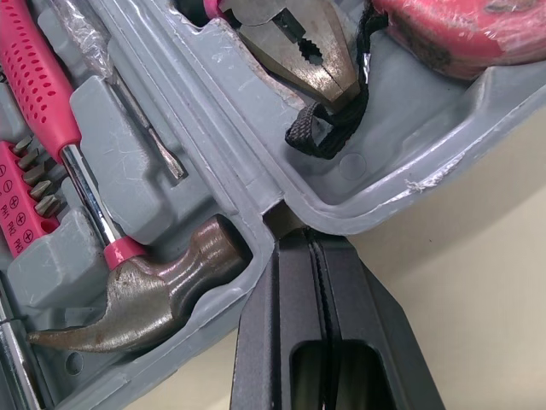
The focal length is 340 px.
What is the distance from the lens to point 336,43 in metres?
0.098

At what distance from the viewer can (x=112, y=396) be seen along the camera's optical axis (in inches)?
3.92

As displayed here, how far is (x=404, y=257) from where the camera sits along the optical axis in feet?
0.315

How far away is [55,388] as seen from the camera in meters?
0.117

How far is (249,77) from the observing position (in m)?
0.106

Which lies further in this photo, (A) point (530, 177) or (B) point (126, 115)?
(B) point (126, 115)

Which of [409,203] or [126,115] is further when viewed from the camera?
[126,115]

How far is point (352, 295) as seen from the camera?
0.218 feet

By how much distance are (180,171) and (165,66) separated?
0.121 ft

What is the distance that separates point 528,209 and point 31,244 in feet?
0.516

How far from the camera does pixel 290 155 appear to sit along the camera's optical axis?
9.8 cm

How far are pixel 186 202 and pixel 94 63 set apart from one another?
0.222 feet

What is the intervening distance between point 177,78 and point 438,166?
85mm

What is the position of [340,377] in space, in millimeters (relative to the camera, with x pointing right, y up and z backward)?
(12, -31, -62)

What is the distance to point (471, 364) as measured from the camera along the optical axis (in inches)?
3.45

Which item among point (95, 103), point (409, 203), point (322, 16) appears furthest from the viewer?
point (95, 103)

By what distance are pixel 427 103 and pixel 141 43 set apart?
0.098m

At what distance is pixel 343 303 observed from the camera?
0.064 m

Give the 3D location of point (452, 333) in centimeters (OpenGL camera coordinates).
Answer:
(4.7, -3.4, -9.0)

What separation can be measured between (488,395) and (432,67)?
88 millimetres

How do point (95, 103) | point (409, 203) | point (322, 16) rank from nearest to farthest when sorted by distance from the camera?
1. point (409, 203)
2. point (322, 16)
3. point (95, 103)

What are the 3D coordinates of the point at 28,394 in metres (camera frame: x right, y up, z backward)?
(-0.084, -0.064, -0.114)
